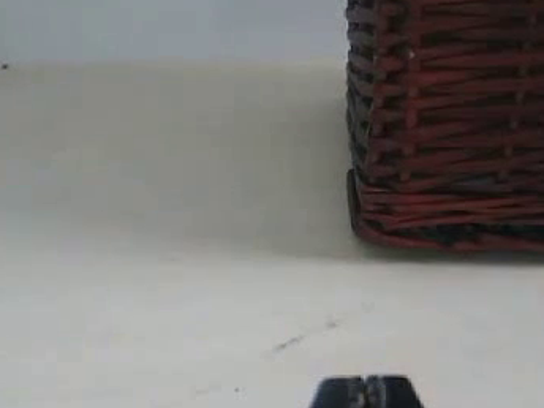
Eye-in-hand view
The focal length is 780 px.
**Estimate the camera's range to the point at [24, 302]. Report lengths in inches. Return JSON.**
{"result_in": 16.7}

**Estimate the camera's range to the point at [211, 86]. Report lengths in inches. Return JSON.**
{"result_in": 25.5}

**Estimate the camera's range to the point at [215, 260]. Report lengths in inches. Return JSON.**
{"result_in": 17.5}

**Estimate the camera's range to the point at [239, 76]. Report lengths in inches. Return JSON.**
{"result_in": 26.1}

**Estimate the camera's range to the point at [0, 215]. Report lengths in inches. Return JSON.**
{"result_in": 19.6}

